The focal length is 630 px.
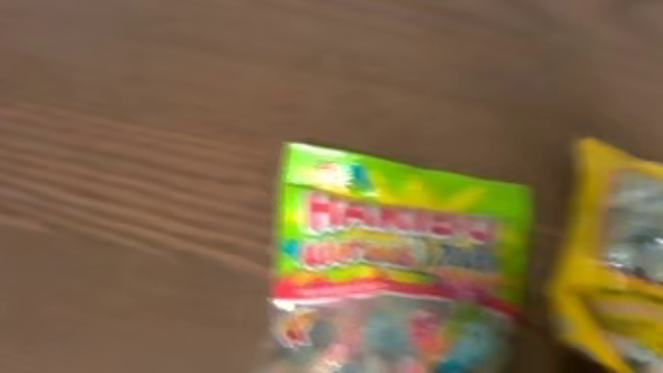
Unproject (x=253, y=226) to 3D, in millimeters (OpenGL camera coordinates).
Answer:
(-43, -23, -377)

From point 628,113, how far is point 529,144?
0.232ft

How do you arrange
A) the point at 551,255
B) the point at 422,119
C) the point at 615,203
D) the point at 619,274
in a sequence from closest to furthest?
1. the point at 619,274
2. the point at 615,203
3. the point at 551,255
4. the point at 422,119

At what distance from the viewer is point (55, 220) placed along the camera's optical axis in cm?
39.4

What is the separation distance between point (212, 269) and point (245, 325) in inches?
1.54

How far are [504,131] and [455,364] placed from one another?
15.7 centimetres

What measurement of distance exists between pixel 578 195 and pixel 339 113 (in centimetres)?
15.8

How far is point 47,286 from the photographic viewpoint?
0.375 metres

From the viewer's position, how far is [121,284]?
1.214ft

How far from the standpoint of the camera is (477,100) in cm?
40.2

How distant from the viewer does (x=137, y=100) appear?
1.408ft

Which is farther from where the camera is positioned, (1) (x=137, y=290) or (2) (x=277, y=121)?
(2) (x=277, y=121)

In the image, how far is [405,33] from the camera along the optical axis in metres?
0.433

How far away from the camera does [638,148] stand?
1.221 feet

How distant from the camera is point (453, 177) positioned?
14.48 inches

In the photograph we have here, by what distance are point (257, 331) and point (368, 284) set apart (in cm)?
6.8

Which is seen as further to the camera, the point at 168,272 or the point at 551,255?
the point at 168,272

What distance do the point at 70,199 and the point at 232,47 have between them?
140 mm

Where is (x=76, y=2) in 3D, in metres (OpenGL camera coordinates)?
(-0.175, 0.128, -0.475)

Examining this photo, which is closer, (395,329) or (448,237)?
(395,329)

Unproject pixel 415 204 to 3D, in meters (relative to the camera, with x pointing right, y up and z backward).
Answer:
(0.048, -0.010, -0.351)

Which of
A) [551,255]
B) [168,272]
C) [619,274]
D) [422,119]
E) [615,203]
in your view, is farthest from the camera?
[422,119]

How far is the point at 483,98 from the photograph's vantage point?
40.2cm
